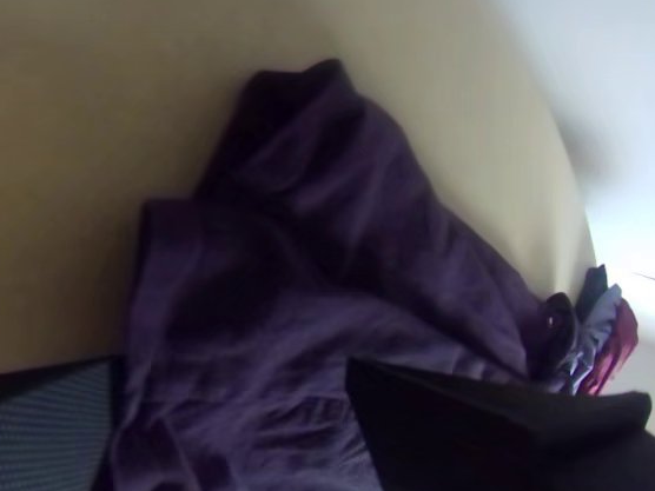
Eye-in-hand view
[INFO] closer to viewer the spot at pixel (x=1, y=417) vs the shirt @ (x=264, y=316): spot at pixel (x=1, y=417)
[INFO] measured distance the shirt @ (x=264, y=316) to the spot at pixel (x=237, y=44) (cm): 10.6
[INFO] the spot at pixel (x=203, y=398) distance from lens (cm): 14.1
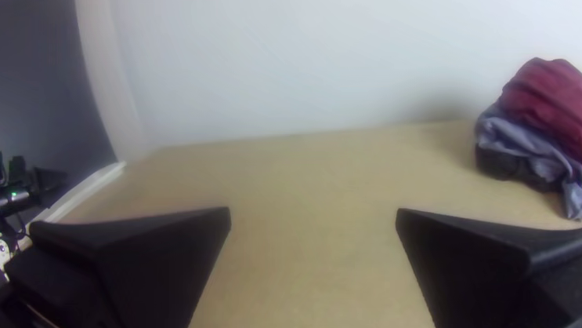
[INFO] closer to viewer the spot at pixel (x=276, y=30) vs the spot at pixel (x=207, y=185): spot at pixel (x=207, y=185)
[INFO] measured distance the spot at pixel (x=367, y=290) to the spot at pixel (x=469, y=153) (cm): 28.0
[INFO] the spot at pixel (x=469, y=153) distance from lens (cm): 35.1
